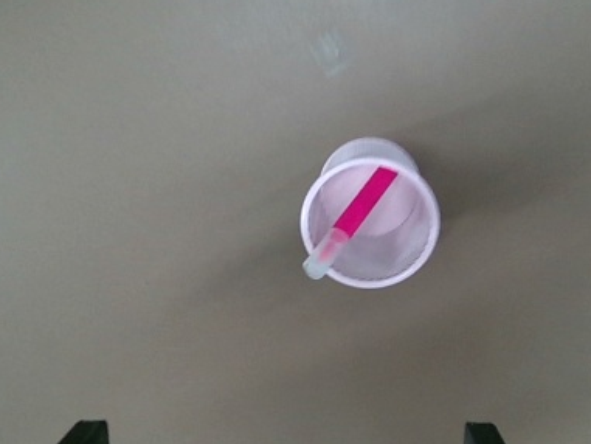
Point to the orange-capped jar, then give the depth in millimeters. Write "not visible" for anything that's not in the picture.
not visible

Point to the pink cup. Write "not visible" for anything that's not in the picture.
[408, 256]

